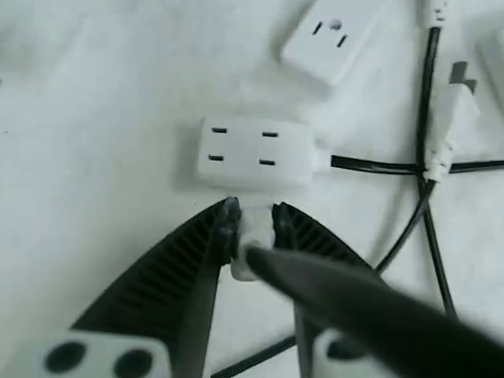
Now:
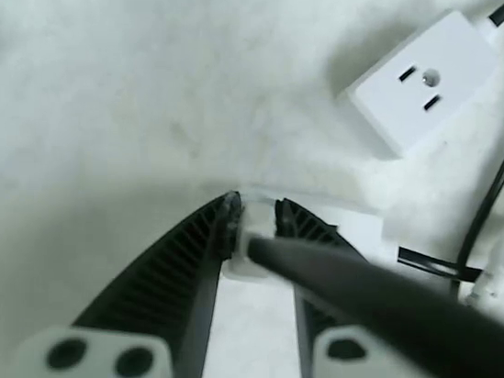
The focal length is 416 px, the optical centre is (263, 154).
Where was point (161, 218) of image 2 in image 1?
[199, 207]
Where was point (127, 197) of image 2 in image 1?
[175, 200]
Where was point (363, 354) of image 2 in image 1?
on the gripper
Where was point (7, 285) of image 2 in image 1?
[112, 279]
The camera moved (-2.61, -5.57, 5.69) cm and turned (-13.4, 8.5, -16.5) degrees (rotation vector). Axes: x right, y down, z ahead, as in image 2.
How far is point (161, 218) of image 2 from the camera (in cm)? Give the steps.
Match in image 1: (199, 207)
Lens distortion: small
Without the rotation = (199, 207) rotated by (13.4, -8.5, 16.5) degrees = (135, 80)
Disparity in y = 80 − 218 = -138 px
Pixels from centre = 80 − 154 = -74 px
Depth = (focal length × move down − pixels from centre × move ahead) ÷ disparity = (416 × (-5.57) − (-74) × 5.69) ÷ (-138) = (-2317.12 − (-421.06)) ÷ (-138) = -1896.06 ÷ (-138) = 13.7 cm
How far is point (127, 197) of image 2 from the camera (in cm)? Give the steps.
Match in image 1: (175, 200)
Lens distortion: small
Without the rotation = (175, 200) rotated by (13.4, -8.5, 16.5) degrees = (112, 66)
Disparity in y = 66 − 197 = -131 px
Pixels from centre = 66 − 154 = -88 px
Depth = (focal length × move down − pixels from centre × move ahead) ÷ disparity = (416 × (-5.57) − (-88) × 5.69) ÷ (-131) = (-2317.12 − (-500.72)) ÷ (-131) = -1816.4 ÷ (-131) = 13.9 cm
